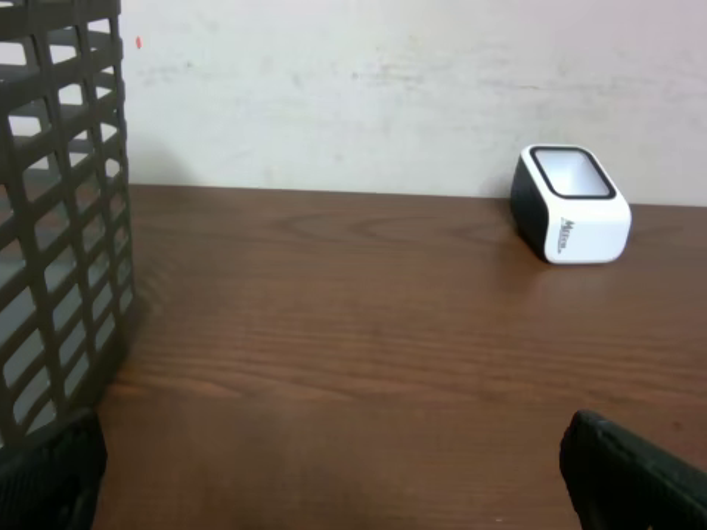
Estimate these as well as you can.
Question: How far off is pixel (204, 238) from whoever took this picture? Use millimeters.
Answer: 496 mm

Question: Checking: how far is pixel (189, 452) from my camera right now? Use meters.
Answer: 0.277 m

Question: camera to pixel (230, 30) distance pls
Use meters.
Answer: 0.523 m

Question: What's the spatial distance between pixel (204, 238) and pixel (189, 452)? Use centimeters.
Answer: 26.6 cm

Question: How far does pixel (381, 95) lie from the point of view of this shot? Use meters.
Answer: 0.568 m

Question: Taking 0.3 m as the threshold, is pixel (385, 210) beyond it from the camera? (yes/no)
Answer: Yes

